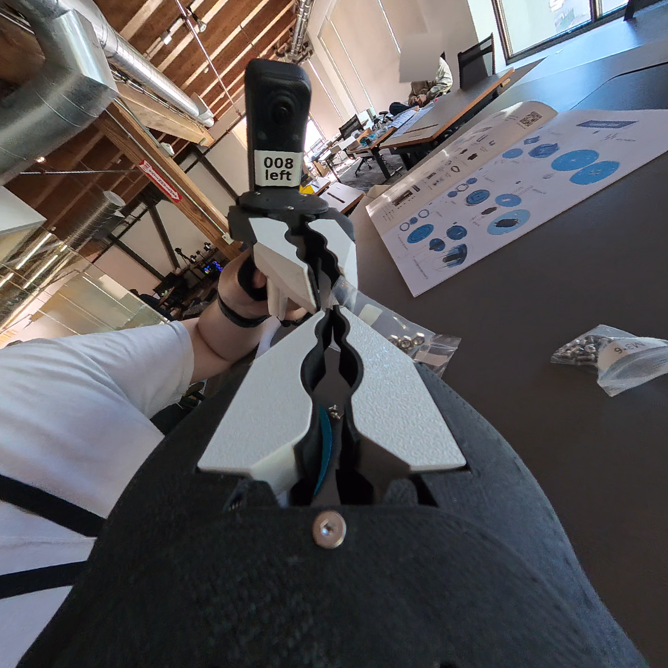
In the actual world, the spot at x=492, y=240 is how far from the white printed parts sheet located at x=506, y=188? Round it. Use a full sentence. The 3D distance between the spot at x=492, y=240 and the white printed parts sheet located at x=506, y=188 comes to 10 cm.
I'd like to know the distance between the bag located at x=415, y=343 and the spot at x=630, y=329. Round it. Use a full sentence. Going straight from the bag located at x=415, y=343 to the spot at x=630, y=329 covers 13 cm.
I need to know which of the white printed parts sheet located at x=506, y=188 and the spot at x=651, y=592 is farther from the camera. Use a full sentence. Between the spot at x=651, y=592 and the white printed parts sheet located at x=506, y=188, the one that lies farther from the camera is the white printed parts sheet located at x=506, y=188.
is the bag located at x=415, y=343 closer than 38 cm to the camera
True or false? True
